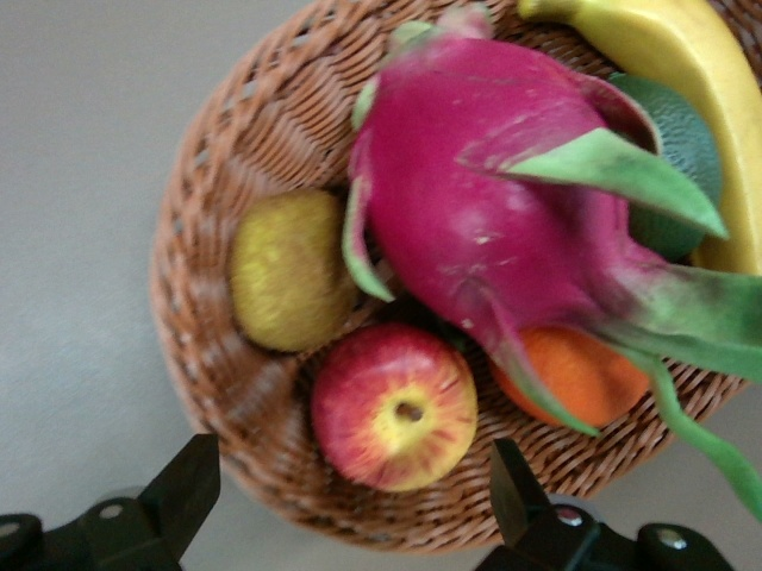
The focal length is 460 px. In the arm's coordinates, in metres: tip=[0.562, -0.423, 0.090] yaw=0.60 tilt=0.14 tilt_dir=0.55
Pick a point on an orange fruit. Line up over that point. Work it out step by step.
Orange fruit: at (572, 375)
Where the gripper would land: (352, 444)
Gap right in the image: about 0.094 m
Gap up in the image: about 0.022 m
Image right, in the arm's axes = (cos(yaw), sin(yaw)) = (cos(0.60), sin(0.60)) = (0.825, 0.565)
Image up, in the arm's axes = (-sin(yaw), cos(yaw)) = (-0.565, 0.825)
Move = gap right * image right + gap up * image up = 0.094 * (0.825, 0.565) + 0.022 * (-0.565, 0.825) = (0.065, 0.071) m
Goal = tip + move = (0.562, -0.423) + (0.065, 0.071) = (0.627, -0.352) m
Distance to move = sqrt(0.065^2 + 0.071^2) = 0.096 m
Lined up to begin with (within 0.02 m)? 0.096 >= 0.02, so no
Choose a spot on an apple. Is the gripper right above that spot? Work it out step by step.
Apple: at (395, 406)
Where the gripper would land: (352, 444)
Gap right in the image: about 0.018 m
Gap up in the image: about 0.013 m
Image right, in the arm's axes = (cos(yaw), sin(yaw)) = (cos(0.60), sin(0.60)) = (0.825, 0.565)
Image up, in the arm's axes = (-sin(yaw), cos(yaw)) = (-0.565, 0.825)
Move = gap right * image right + gap up * image up = 0.018 * (0.825, 0.565) + 0.013 * (-0.565, 0.825) = (0.008, 0.021) m
Goal = tip + move = (0.562, -0.423) + (0.008, 0.021) = (0.570, -0.402) m
Distance to move = sqrt(0.008^2 + 0.021^2) = 0.022 m
Lined up (within 0.02 m)? 0.022 >= 0.02, so no
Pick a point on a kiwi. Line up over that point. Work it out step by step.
Kiwi: at (286, 273)
Where the gripper would land: (352, 444)
Gap right in the image: about -0.023 m
Gap up in the image: about 0.068 m
Image right, in the arm's axes = (cos(yaw), sin(yaw)) = (cos(0.60), sin(0.60)) = (0.825, 0.565)
Image up, in the arm's axes = (-sin(yaw), cos(yaw)) = (-0.565, 0.825)
Move = gap right * image right + gap up * image up = -0.023 * (0.825, 0.565) + 0.068 * (-0.565, 0.825) = (-0.057, 0.043) m
Goal = tip + move = (0.562, -0.423) + (-0.057, 0.043) = (0.505, -0.380) m
Distance to move = sqrt((-0.057)^2 + 0.043^2) = 0.071 m
Lined up to begin with (within 0.02 m)? 0.071 >= 0.02, so no
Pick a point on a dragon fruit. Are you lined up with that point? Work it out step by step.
Dragon fruit: at (500, 227)
Where the gripper would land: (352, 444)
Gap right in the image: about 0.046 m
Gap up in the image: about 0.082 m
Image right, in the arm's axes = (cos(yaw), sin(yaw)) = (cos(0.60), sin(0.60)) = (0.825, 0.565)
Image up, in the arm's axes = (-sin(yaw), cos(yaw)) = (-0.565, 0.825)
Move = gap right * image right + gap up * image up = 0.046 * (0.825, 0.565) + 0.082 * (-0.565, 0.825) = (-0.008, 0.094) m
Goal = tip + move = (0.562, -0.423) + (-0.008, 0.094) = (0.554, -0.329) m
Distance to move = sqrt((-0.008)^2 + 0.094^2) = 0.094 m
Lined up (within 0.02 m)? 0.094 >= 0.02, so no
